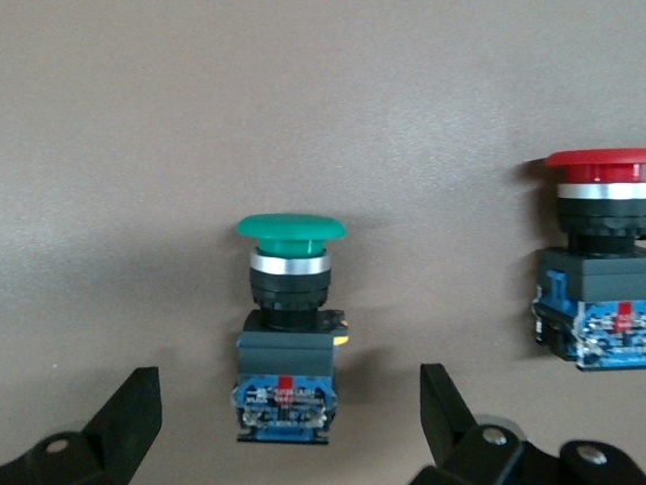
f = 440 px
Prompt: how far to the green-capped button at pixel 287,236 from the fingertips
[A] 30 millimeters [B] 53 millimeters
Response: B

